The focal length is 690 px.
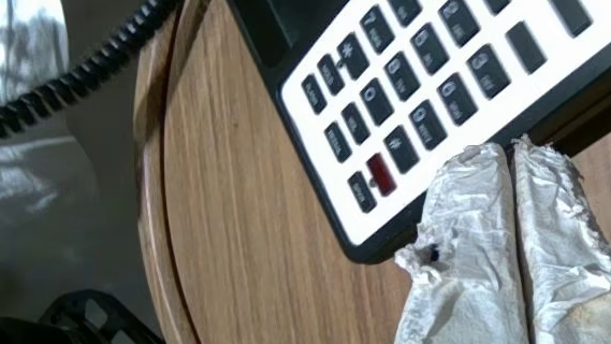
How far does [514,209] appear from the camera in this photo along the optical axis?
0.10 meters

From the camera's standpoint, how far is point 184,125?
1.262 ft

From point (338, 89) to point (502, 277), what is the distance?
184 mm

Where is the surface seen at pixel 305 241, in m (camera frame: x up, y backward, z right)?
(-0.032, -0.325, 0.001)

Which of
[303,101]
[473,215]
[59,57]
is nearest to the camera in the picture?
[473,215]

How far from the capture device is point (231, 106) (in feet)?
1.17

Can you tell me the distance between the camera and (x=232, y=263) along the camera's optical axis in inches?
14.20

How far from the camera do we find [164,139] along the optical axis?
0.40 metres

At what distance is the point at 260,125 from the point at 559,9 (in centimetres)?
18.1

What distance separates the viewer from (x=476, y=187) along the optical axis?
3.93 inches

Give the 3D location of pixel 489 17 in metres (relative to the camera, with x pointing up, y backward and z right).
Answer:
(0.048, -0.210, 0.056)

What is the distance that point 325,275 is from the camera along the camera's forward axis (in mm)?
318

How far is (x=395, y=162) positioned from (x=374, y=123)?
0.02 meters

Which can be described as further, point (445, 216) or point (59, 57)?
point (59, 57)

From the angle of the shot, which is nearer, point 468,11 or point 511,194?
point 511,194

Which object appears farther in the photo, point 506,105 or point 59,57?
point 59,57

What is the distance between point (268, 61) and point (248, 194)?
7.9 cm

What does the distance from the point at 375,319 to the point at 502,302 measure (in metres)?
0.22

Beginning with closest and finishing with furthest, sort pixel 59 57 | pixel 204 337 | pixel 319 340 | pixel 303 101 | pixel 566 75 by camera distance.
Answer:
pixel 566 75
pixel 303 101
pixel 319 340
pixel 204 337
pixel 59 57

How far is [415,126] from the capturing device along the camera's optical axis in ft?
0.77

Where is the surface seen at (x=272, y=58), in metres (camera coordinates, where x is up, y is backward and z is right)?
(0.046, -0.298, -0.012)

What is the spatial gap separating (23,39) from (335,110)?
0.35 meters

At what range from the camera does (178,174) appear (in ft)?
1.28
